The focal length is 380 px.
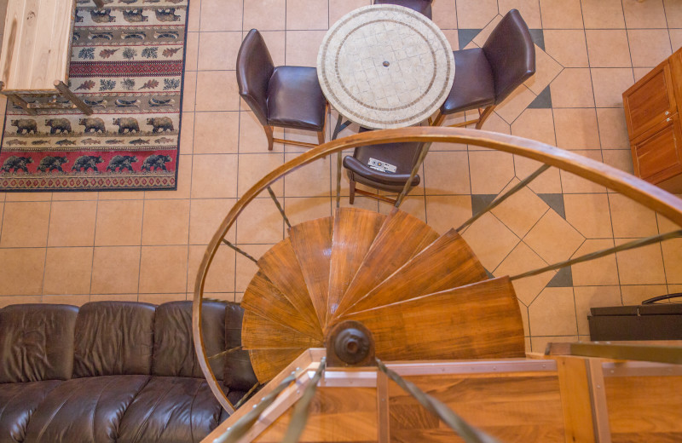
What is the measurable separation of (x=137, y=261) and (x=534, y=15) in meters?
4.13

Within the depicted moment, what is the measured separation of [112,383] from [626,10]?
206 inches

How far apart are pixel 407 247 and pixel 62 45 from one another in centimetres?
308

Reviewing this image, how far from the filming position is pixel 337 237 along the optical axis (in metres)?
2.13

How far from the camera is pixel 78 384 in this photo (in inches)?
101

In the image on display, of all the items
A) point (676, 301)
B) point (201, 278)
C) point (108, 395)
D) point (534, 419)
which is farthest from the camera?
point (676, 301)

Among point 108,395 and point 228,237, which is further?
point 228,237

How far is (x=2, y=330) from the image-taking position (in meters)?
2.67

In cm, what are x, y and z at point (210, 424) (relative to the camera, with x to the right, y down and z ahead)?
(-79, 124, 232)

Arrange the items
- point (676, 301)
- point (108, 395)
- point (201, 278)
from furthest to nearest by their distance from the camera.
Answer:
point (676, 301)
point (108, 395)
point (201, 278)

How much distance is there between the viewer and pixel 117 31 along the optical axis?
136 inches

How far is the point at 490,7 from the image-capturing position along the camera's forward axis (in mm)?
3504

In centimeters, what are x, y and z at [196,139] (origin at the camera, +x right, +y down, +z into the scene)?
(-126, -71, 330)

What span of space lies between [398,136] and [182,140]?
2444 millimetres

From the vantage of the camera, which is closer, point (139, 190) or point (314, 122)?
point (314, 122)

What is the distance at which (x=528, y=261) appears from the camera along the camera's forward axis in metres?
3.07

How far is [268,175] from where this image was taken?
1.78 m

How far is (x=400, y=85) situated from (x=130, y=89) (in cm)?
245

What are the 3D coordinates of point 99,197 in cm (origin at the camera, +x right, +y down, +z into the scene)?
(-206, -21, 324)

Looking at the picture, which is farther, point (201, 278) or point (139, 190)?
point (139, 190)

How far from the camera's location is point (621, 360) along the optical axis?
1.20 meters

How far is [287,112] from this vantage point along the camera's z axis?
2707 mm

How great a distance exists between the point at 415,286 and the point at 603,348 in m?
0.79
